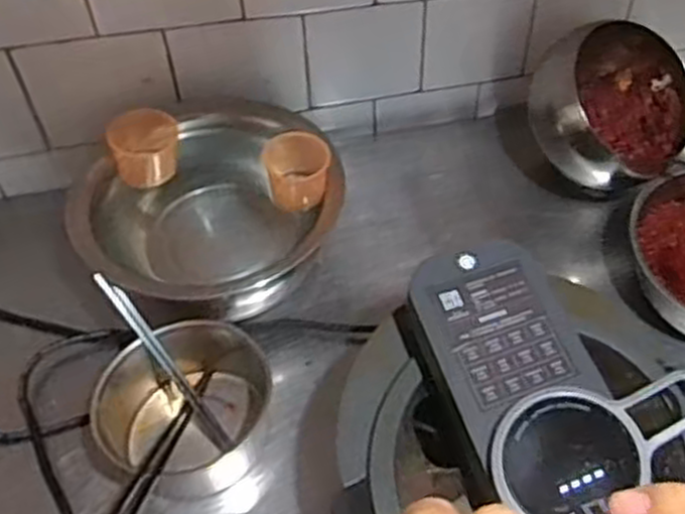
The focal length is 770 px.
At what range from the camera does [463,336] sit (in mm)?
649

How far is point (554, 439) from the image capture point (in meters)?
0.578

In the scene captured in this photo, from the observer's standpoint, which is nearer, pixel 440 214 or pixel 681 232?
pixel 681 232

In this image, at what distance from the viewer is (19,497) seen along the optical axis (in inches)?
33.93

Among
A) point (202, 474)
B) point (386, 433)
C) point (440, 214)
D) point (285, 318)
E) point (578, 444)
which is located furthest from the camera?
point (440, 214)

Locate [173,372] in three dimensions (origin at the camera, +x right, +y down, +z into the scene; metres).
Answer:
(-0.154, 0.108, 0.821)

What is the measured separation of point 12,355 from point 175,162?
0.847 feet

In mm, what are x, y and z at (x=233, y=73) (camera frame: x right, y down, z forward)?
(-129, -229, 991)

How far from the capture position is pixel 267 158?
2.861ft

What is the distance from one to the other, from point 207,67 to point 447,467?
57.5cm

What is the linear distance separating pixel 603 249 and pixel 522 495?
0.514m

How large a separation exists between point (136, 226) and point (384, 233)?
0.982 feet

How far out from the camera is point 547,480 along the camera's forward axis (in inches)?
22.21

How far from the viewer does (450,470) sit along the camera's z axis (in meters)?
0.638

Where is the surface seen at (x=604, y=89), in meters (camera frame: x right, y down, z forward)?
(0.370, -0.236, 1.033)

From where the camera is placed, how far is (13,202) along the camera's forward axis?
107.2 cm

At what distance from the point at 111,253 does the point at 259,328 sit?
0.566ft

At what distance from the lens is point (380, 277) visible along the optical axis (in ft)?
3.248

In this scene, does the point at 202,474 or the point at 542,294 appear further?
the point at 202,474

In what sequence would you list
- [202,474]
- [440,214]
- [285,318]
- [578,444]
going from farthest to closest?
1. [440,214]
2. [285,318]
3. [202,474]
4. [578,444]

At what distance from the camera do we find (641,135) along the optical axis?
1.023 metres

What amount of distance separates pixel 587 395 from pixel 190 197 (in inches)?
21.49

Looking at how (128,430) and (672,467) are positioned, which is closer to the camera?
(672,467)
